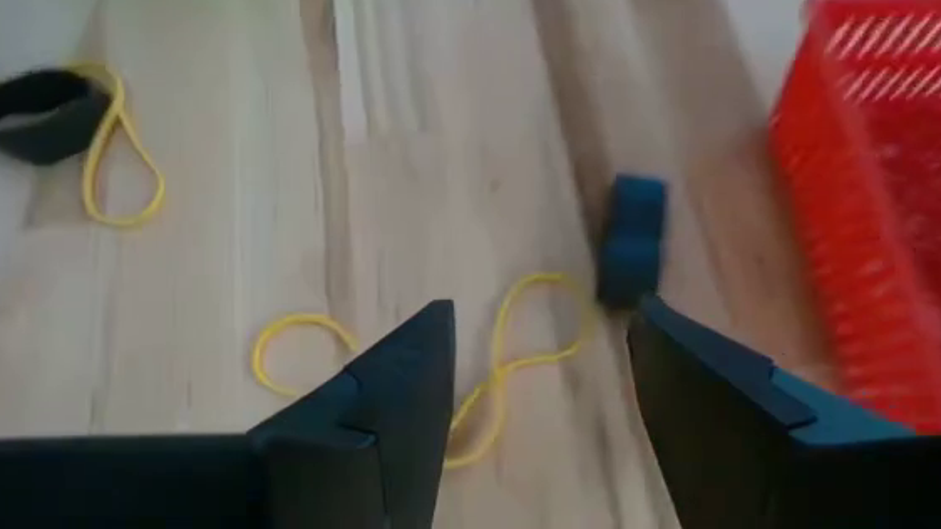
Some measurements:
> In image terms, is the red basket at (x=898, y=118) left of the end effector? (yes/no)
no
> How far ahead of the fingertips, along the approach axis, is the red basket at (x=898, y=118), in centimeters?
12.5 centimeters
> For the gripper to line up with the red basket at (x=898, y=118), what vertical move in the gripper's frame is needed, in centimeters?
up: 2.1 centimeters
